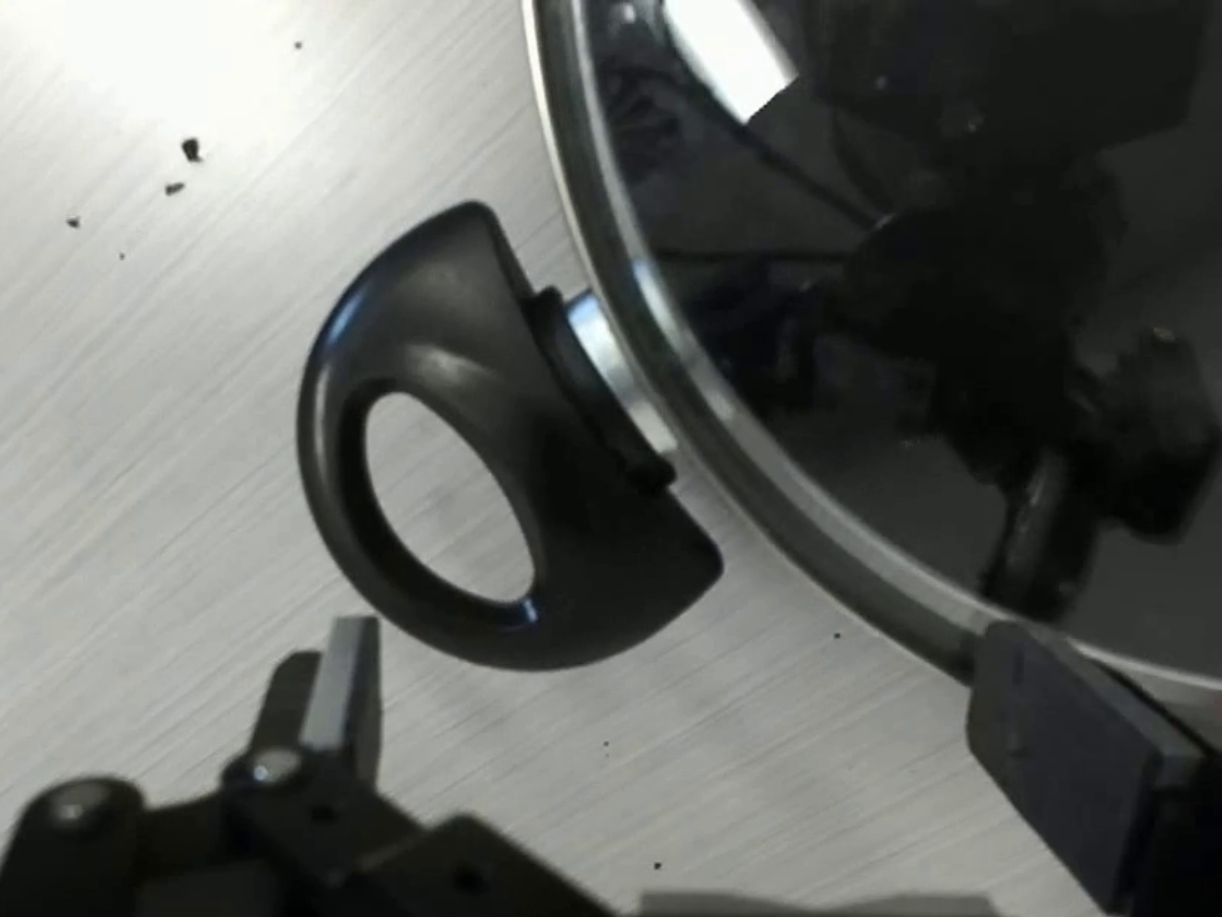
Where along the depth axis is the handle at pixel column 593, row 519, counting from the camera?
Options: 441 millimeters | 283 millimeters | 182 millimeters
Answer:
182 millimeters
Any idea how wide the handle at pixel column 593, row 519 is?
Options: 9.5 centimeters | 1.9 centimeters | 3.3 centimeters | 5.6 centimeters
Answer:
5.6 centimeters
